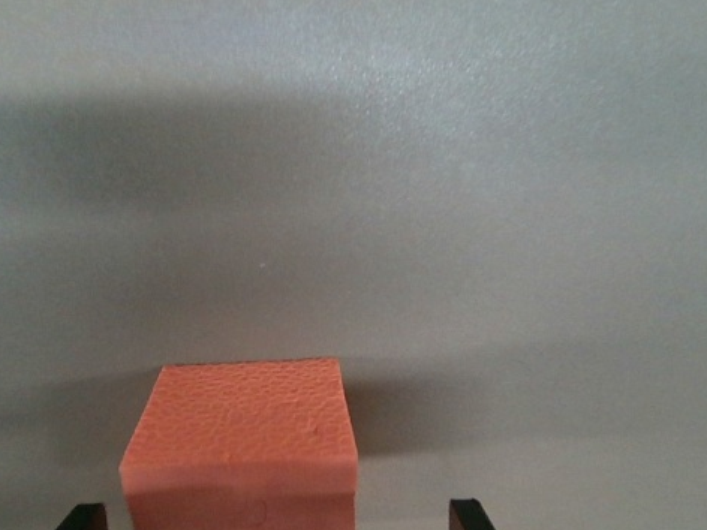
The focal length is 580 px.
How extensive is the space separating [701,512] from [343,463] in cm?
16.9

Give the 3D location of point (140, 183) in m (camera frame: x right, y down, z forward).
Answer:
(-0.064, -0.025, 0.173)

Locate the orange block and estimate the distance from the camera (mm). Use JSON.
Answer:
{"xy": [243, 509], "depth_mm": 139}

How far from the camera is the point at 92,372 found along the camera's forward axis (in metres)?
0.18

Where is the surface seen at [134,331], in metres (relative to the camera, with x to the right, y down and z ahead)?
(-0.071, 0.022, 0.184)

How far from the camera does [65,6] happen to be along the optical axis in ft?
0.52

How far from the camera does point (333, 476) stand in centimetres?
13.9

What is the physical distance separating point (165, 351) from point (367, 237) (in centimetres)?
7.6

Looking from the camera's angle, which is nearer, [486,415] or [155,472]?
[155,472]

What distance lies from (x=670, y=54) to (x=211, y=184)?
0.14 m

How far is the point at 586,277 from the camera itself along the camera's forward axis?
0.20 meters

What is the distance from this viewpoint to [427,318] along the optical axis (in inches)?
7.62

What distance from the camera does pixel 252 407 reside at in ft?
0.53

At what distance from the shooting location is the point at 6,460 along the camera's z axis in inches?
7.44

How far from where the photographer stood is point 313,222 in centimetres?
18.2

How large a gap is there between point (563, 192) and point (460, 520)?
0.350ft

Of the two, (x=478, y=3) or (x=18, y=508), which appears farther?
(x=18, y=508)

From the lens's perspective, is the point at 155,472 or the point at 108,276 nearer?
the point at 155,472
